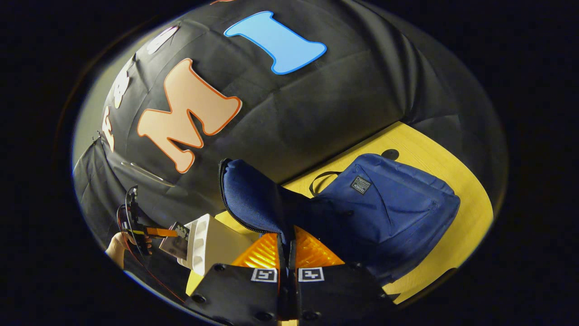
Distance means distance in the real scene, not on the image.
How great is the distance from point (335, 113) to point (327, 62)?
15.6cm

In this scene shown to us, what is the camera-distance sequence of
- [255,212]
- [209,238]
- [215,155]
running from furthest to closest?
[215,155]
[209,238]
[255,212]

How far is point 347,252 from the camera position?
0.18 metres

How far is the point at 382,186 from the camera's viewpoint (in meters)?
0.23

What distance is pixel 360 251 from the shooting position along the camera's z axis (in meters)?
0.17

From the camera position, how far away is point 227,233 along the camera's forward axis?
33.0 cm

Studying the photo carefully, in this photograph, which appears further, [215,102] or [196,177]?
[196,177]

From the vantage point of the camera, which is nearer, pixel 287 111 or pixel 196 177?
pixel 287 111

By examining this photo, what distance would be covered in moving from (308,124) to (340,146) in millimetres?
147

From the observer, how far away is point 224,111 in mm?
313

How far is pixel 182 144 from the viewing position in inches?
13.78

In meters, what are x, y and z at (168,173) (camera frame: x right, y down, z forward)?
(-0.491, 0.031, 0.433)

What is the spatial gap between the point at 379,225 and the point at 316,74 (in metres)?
0.37

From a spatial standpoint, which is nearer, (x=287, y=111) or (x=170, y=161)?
(x=287, y=111)

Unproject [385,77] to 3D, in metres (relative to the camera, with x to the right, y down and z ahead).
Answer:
(0.260, -0.276, 0.253)

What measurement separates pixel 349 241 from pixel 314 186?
0.824ft

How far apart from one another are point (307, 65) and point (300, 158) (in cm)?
30.2

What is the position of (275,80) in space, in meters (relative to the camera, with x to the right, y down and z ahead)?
(-0.031, -0.224, 0.277)

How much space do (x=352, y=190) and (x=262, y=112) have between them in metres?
0.29

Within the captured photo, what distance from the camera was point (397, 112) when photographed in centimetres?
33.2

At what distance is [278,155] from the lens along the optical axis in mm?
423

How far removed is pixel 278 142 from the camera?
0.39 meters

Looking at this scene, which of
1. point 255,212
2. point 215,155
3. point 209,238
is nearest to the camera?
point 255,212
